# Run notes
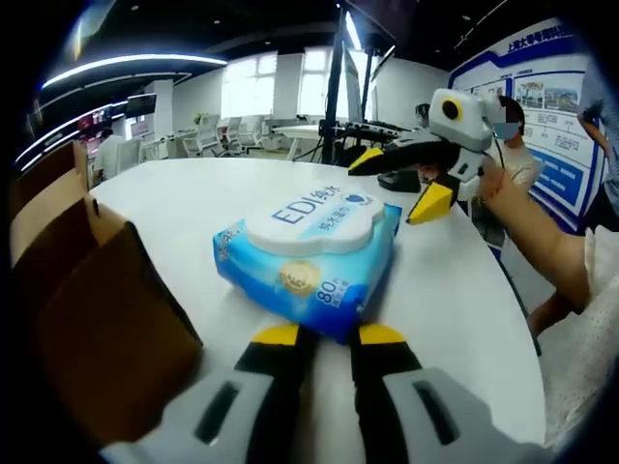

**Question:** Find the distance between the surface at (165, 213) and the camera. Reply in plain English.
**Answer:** From the lens, the surface at (165, 213) is about 22.5 centimetres away.

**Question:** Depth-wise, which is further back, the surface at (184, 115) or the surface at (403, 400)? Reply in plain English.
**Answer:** Measured from the camera, the farther of the surface at (184, 115) and the surface at (403, 400) is the surface at (184, 115).

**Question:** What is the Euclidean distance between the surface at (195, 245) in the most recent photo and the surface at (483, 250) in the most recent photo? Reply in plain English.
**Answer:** The distance separating the surface at (195, 245) in the most recent photo and the surface at (483, 250) in the most recent photo is roughly 33.7 centimetres.

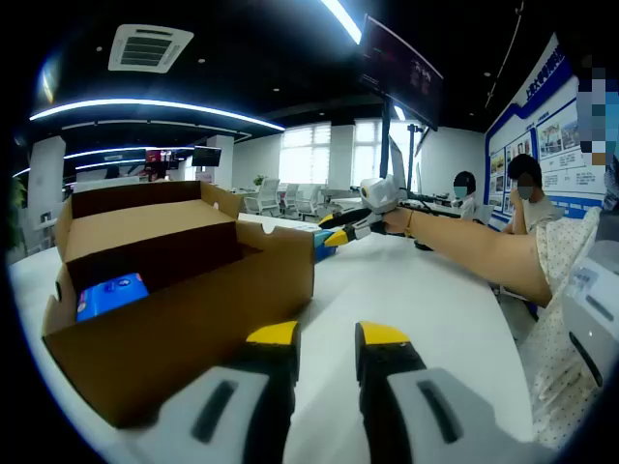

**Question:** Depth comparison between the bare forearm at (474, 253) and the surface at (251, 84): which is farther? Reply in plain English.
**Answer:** Checking the bare forearm at (474, 253) against the surface at (251, 84), the farther from the camera turns out to be the surface at (251, 84).

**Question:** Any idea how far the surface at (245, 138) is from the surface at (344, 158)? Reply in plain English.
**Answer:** The estimated distance from the surface at (344, 158) to the surface at (245, 138) is 337.2 centimetres.

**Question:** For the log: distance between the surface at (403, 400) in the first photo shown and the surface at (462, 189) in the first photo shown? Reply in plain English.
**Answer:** Straight-line distance, the surface at (403, 400) in the first photo shown to the surface at (462, 189) in the first photo shown: 16.9 centimetres.

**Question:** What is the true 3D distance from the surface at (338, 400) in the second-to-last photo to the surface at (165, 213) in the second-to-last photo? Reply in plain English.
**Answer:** The surface at (338, 400) in the second-to-last photo and the surface at (165, 213) in the second-to-last photo are 29.8 centimetres apart.

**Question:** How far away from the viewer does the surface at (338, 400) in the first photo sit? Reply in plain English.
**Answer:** The surface at (338, 400) in the first photo sits 7.9 centimetres from the camera.

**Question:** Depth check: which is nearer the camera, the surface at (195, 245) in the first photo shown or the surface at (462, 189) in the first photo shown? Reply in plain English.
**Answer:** From the camera's viewpoint, the closer of the surface at (195, 245) in the first photo shown and the surface at (462, 189) in the first photo shown is the surface at (462, 189) in the first photo shown.

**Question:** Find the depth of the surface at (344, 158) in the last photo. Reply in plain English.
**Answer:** The estimated depth of the surface at (344, 158) in the last photo from the camera is 457.1 centimetres.

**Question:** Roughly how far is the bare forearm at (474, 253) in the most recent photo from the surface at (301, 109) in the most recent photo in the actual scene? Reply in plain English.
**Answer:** The direct distance between the bare forearm at (474, 253) in the most recent photo and the surface at (301, 109) in the most recent photo works out to 449.8 centimetres.

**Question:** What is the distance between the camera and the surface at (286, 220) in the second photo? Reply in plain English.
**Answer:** The camera sees the surface at (286, 220) in the second photo at a depth of 82.8 centimetres.

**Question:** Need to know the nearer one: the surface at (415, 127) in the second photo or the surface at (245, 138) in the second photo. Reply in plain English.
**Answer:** Between the surface at (245, 138) in the second photo and the surface at (415, 127) in the second photo, the nearer to the camera turns out to be the surface at (415, 127) in the second photo.

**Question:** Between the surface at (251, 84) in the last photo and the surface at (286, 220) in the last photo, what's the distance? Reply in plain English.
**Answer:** The Euclidean distance from the surface at (251, 84) in the last photo to the surface at (286, 220) in the last photo measures 322.5 centimetres.

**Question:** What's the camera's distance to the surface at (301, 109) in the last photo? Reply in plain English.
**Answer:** The distance from the camera to the surface at (301, 109) in the last photo comes out to 379.0 centimetres.

